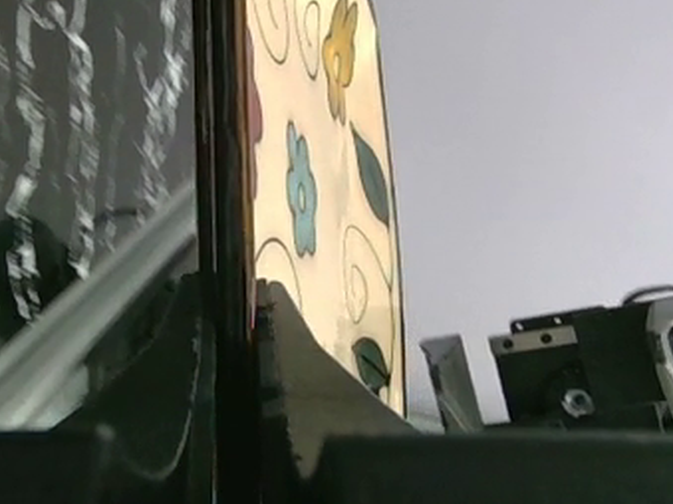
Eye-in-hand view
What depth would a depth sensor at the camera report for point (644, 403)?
approx. 16.0 inches
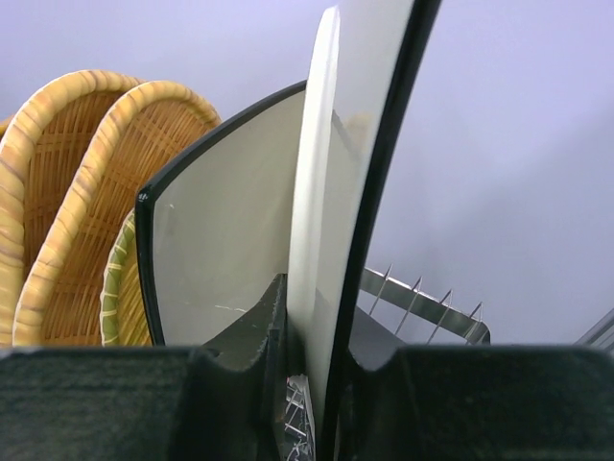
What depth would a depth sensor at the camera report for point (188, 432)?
approx. 1.4 inches
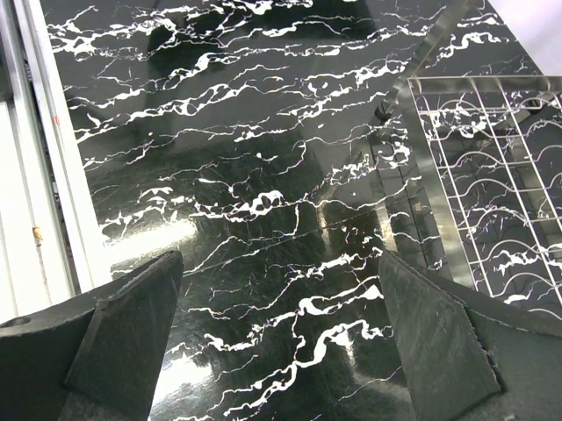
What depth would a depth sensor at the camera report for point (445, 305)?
approx. 3.5 inches
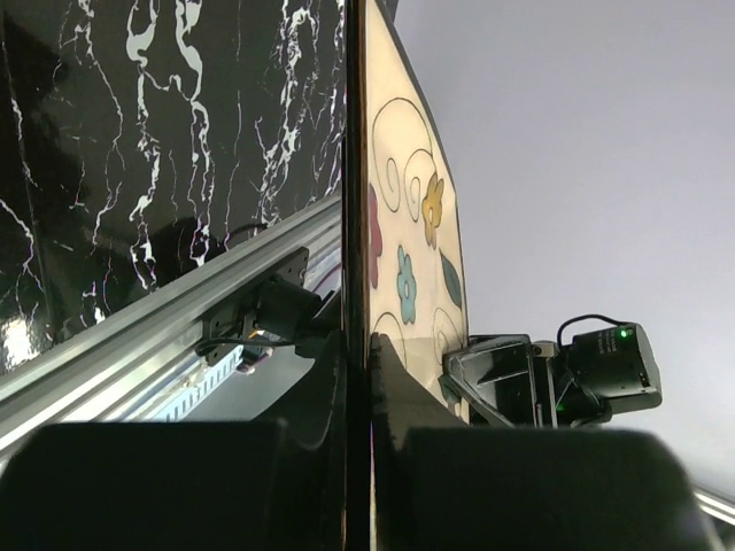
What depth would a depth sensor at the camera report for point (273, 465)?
approx. 1.3 inches
